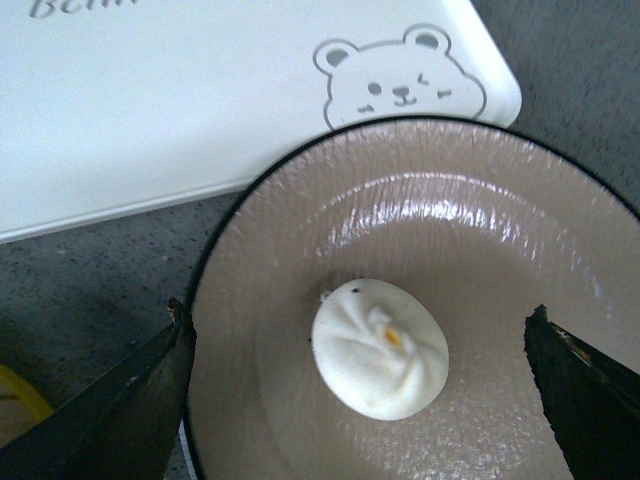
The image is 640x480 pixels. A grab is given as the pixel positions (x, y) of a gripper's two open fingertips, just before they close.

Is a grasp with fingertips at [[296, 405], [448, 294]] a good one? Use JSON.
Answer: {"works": true}

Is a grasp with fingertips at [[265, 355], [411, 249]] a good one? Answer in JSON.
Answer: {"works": false, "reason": "slips"}

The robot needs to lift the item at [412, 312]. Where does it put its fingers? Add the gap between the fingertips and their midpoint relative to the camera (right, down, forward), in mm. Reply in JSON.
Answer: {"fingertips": [[326, 269], [434, 434]], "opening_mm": 82, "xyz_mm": [25, 43, 171]}

